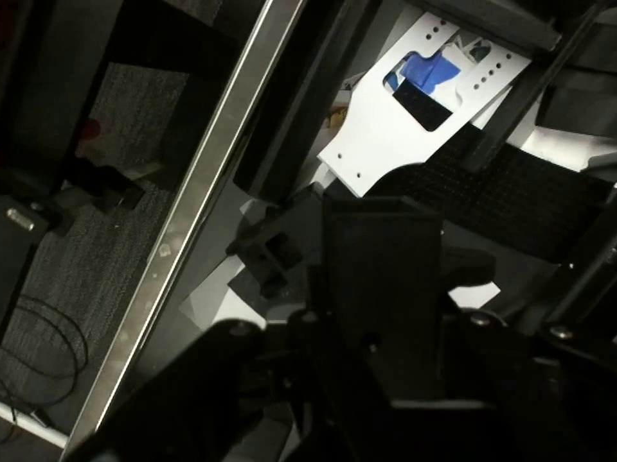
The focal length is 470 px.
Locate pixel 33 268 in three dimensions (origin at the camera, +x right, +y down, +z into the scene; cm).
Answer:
(-70.0, 9.6, 116.1)

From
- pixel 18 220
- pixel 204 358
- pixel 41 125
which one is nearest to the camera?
pixel 204 358

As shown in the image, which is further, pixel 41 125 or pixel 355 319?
pixel 41 125

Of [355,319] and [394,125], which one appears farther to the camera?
[394,125]

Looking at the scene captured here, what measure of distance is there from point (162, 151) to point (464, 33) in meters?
0.84

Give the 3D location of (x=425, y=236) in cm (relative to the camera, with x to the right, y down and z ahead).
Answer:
(3.4, 0.2, 14.1)

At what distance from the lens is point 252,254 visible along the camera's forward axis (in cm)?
34.5

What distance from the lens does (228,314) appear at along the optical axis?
14.79 inches

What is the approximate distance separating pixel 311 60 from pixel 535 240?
0.660ft

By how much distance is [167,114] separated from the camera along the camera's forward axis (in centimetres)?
102.8

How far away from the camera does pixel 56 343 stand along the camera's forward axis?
1.22 m

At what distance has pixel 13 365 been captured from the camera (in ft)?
4.07

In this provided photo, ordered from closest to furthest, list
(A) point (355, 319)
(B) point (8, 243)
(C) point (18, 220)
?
(A) point (355, 319) → (C) point (18, 220) → (B) point (8, 243)

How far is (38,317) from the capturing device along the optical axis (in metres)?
1.20

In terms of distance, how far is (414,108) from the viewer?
0.32 m

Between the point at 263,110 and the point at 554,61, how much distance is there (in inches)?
6.66

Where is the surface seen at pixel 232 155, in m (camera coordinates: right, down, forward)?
(-0.046, -0.045, 0.282)

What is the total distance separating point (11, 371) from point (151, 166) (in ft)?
2.39

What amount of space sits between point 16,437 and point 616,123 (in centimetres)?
157.7

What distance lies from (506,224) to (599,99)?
0.312 feet

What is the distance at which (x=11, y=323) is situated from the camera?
3.945ft

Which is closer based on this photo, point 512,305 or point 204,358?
point 204,358

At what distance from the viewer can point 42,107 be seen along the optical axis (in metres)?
0.31
